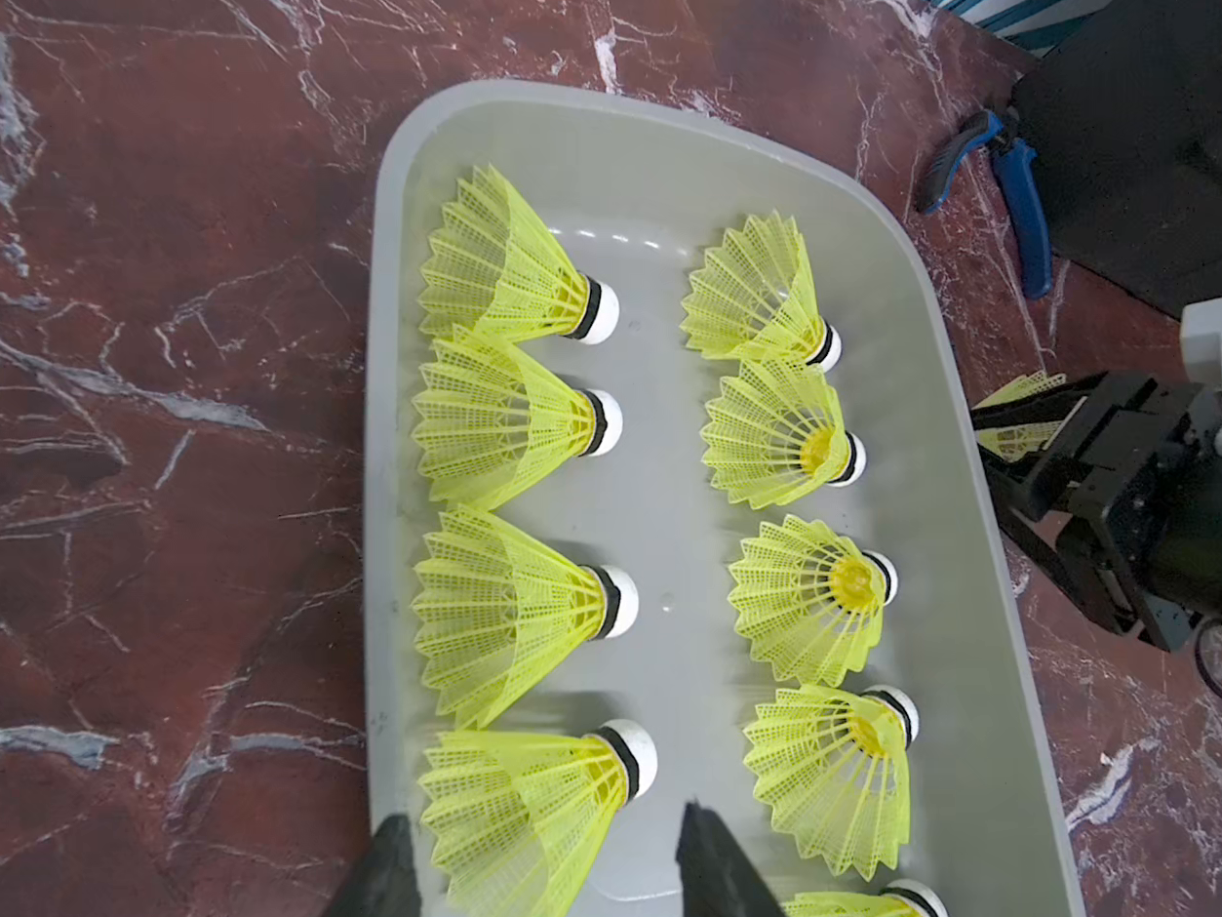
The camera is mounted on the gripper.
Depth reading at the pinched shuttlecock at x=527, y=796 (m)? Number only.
0.181
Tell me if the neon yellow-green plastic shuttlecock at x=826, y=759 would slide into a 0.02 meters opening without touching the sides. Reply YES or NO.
NO
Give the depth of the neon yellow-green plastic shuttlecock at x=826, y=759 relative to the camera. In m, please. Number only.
0.271
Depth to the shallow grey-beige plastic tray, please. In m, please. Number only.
0.281
